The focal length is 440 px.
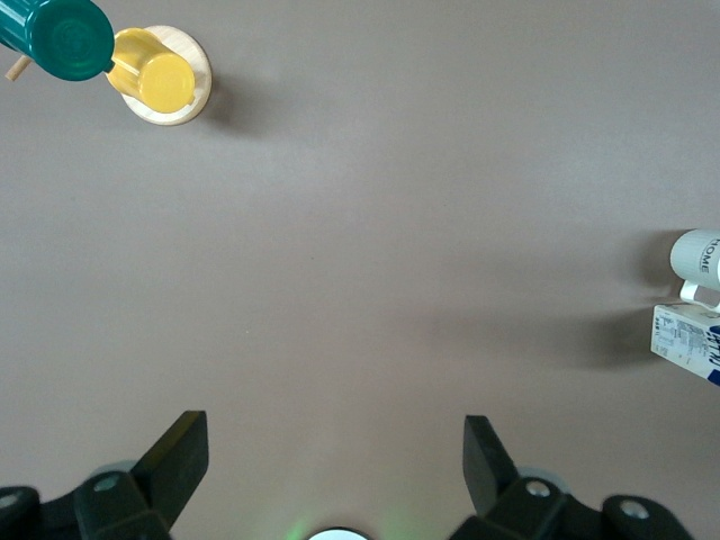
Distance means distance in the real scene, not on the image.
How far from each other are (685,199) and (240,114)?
636 mm

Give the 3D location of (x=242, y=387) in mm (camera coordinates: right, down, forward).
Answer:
(-191, 178, 686)

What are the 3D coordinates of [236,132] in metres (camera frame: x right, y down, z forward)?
(-0.180, -0.203, 0.617)

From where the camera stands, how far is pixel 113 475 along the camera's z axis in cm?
10.7

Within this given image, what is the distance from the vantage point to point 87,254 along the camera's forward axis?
2.166ft

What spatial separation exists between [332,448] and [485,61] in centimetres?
61.6

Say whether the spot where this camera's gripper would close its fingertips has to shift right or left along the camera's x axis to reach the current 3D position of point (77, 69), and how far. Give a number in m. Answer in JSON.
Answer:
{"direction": "left", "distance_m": 0.230}

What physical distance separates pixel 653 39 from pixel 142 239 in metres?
0.763

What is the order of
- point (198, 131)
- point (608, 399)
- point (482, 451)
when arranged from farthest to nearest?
1. point (608, 399)
2. point (198, 131)
3. point (482, 451)

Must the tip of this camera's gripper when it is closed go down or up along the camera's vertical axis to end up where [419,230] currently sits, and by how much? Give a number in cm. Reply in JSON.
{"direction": "up", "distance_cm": 12.7}

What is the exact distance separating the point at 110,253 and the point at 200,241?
14.3cm

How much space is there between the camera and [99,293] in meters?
0.670

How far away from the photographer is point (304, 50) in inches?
23.38

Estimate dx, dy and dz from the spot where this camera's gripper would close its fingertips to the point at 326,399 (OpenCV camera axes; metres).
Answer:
(-0.047, 0.134, 0.518)

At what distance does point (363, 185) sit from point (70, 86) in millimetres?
443

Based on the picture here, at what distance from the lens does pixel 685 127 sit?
23.13 inches

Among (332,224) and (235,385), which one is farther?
(235,385)

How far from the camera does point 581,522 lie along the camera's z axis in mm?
100

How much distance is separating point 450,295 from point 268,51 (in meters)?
0.428

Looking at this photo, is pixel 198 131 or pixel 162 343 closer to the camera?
pixel 198 131

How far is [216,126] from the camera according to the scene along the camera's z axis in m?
0.617

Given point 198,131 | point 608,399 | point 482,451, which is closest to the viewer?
point 482,451

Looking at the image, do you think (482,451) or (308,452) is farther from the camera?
(308,452)

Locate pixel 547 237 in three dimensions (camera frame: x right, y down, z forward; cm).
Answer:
(26.3, -5.3, 62.2)

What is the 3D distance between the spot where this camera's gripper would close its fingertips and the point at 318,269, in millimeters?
490

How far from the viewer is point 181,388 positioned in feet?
2.268

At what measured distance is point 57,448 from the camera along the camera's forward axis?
72.1 centimetres
